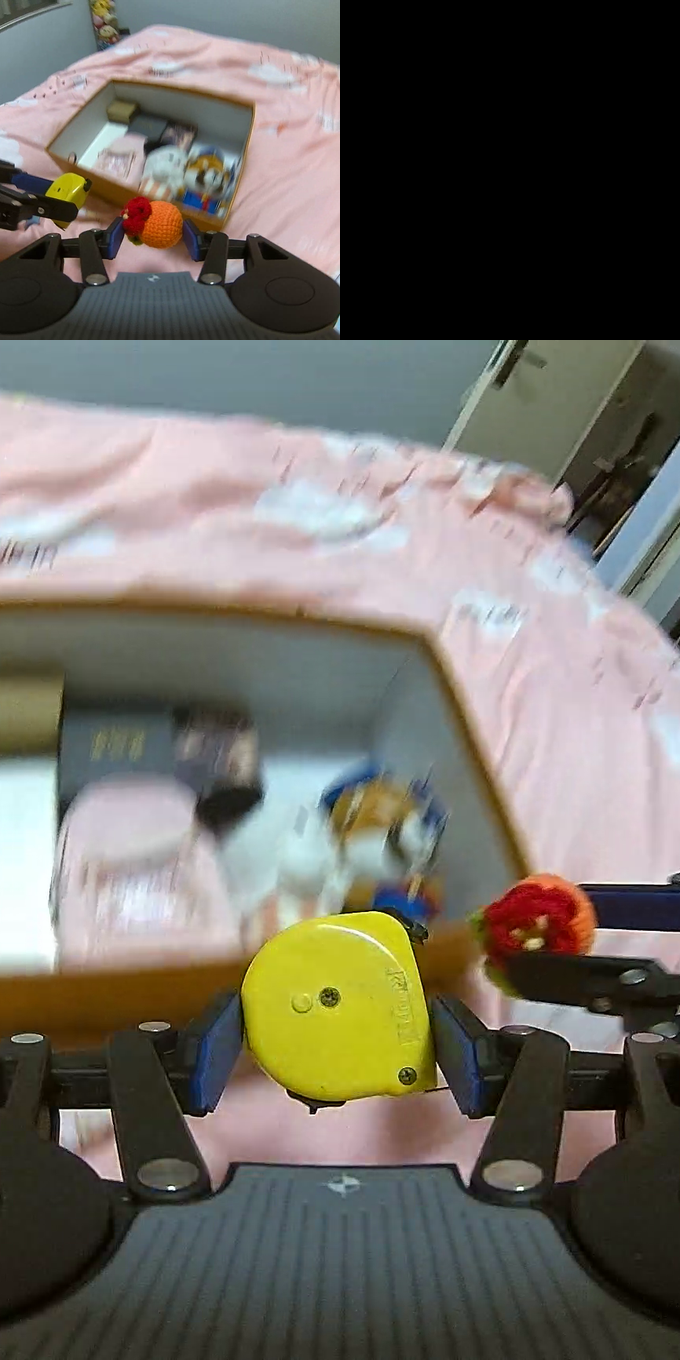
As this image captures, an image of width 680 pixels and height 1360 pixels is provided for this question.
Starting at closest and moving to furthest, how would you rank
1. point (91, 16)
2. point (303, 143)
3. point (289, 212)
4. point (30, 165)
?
point (289, 212)
point (30, 165)
point (303, 143)
point (91, 16)

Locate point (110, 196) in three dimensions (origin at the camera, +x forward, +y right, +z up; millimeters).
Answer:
(310, -96, -44)

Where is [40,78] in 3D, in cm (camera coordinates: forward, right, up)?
(131.0, -112.2, 82.6)

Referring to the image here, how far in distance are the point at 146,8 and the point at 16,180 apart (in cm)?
218.4

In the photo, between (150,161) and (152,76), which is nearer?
(150,161)

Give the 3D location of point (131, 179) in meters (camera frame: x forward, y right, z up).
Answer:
(0.311, -0.062, -0.015)

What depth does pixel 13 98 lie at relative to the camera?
1121mm

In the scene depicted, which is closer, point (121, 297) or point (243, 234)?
point (121, 297)

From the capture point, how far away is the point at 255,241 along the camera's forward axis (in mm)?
83

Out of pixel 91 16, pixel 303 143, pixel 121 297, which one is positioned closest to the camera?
pixel 121 297

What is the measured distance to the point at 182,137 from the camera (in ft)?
1.280

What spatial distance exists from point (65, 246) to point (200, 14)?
2.074 metres

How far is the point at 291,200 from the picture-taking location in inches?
10.24

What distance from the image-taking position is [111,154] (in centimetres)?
33.4

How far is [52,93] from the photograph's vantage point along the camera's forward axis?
1.740 feet

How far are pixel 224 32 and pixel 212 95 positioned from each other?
1726 millimetres

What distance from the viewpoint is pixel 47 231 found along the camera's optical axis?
292 mm

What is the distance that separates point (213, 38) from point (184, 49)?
140 millimetres

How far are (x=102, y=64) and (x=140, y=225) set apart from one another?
0.622m

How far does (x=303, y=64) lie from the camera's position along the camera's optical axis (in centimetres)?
71.8

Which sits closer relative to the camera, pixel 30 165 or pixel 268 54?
pixel 30 165

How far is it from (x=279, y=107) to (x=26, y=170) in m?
0.644

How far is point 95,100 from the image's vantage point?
36.8 centimetres
